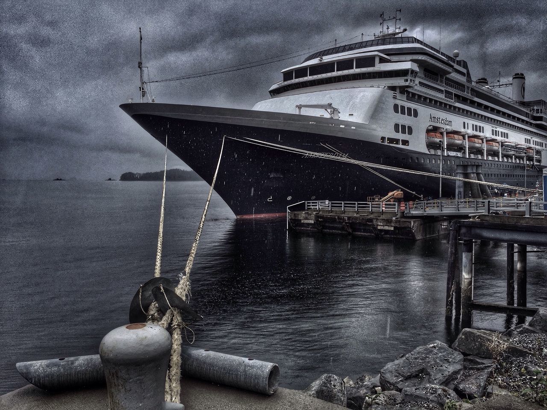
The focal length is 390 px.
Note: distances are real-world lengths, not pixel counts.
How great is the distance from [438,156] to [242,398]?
33.4 m

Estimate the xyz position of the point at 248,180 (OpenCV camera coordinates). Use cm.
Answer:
(-190, -186, 2984)

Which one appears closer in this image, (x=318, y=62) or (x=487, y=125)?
(x=318, y=62)

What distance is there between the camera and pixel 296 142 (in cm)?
2720

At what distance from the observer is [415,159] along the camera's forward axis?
31547 millimetres

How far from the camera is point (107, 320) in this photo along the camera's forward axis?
513 inches

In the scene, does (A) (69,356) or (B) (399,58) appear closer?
(A) (69,356)

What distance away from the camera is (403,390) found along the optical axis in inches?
254

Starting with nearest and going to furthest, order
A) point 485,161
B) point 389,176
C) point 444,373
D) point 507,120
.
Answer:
point 444,373 < point 389,176 < point 485,161 < point 507,120

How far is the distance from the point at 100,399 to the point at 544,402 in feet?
18.7

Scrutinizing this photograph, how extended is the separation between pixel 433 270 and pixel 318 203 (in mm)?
13484

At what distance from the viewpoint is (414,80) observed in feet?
110

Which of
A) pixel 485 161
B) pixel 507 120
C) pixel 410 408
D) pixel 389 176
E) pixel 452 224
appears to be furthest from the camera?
pixel 507 120

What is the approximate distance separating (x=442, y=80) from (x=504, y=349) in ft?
122

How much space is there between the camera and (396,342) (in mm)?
10469

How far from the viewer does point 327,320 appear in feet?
40.0

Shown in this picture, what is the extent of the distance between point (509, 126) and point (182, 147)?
4620 centimetres

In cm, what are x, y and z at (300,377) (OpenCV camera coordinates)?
(60, 387, 865)

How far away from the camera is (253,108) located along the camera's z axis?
127 feet

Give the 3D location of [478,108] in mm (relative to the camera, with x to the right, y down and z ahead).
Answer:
(24144, -11405, 45562)

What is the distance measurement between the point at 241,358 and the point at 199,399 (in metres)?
0.69

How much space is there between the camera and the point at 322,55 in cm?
3819
